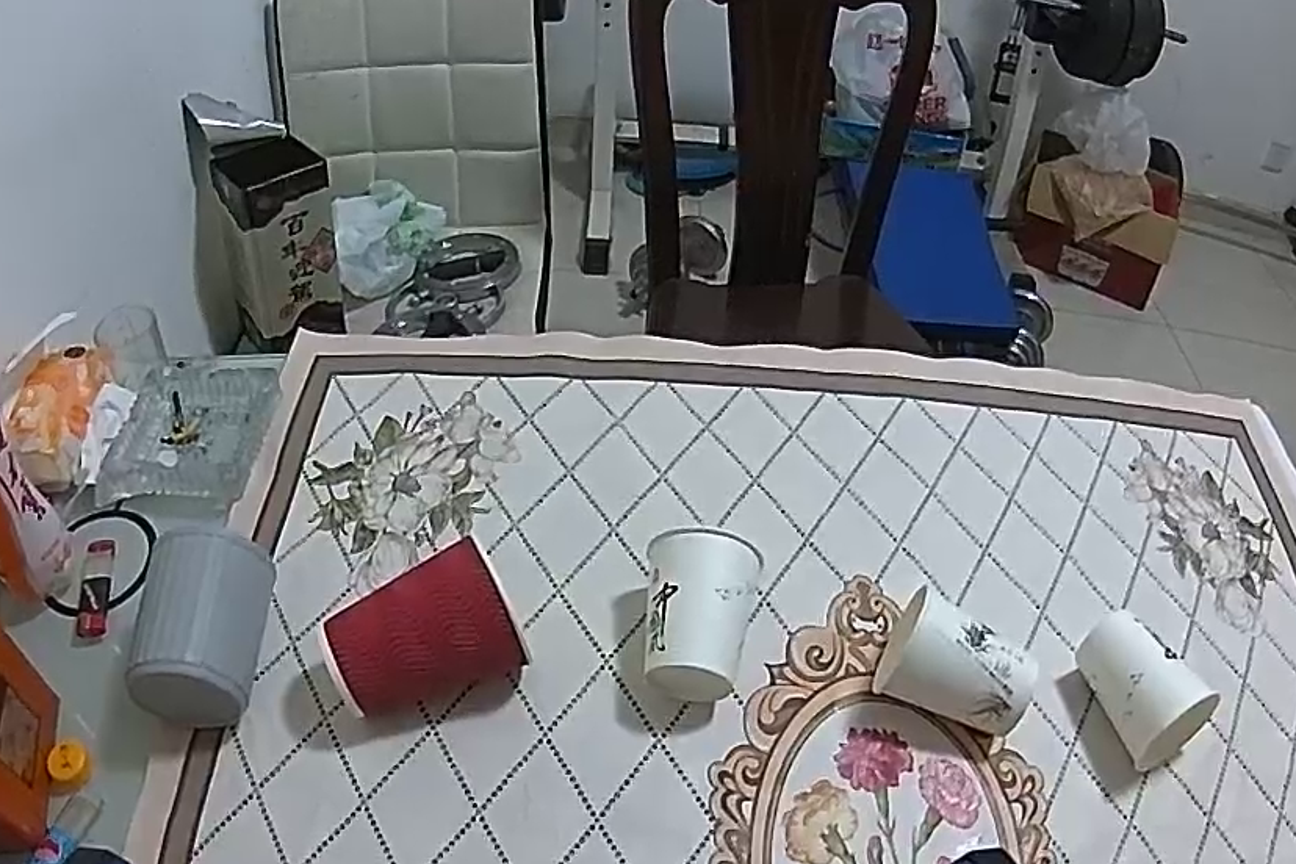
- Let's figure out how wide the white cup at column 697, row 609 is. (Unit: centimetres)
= 6.3
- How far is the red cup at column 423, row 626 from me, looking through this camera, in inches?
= 21.0
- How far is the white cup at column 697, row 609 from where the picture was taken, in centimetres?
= 54.5
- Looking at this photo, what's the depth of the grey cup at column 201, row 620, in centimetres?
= 54.3
